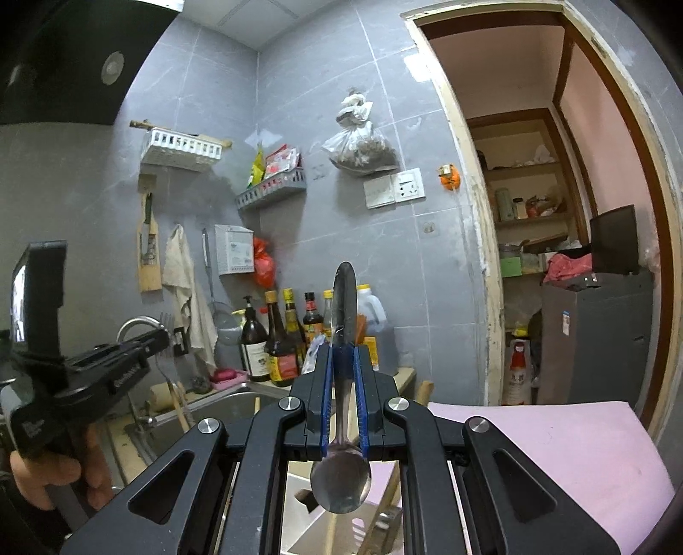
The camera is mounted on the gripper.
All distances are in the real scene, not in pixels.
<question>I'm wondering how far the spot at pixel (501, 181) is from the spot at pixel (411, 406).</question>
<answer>About 2088 millimetres.</answer>
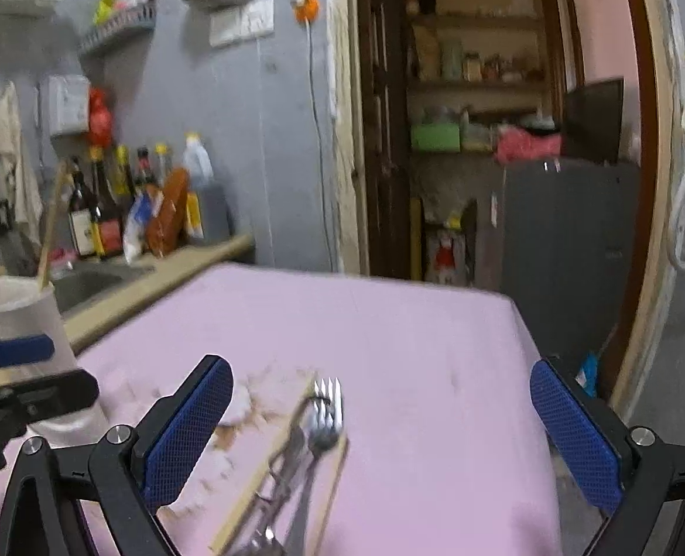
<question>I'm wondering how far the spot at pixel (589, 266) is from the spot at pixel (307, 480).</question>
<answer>About 1097 millimetres.</answer>
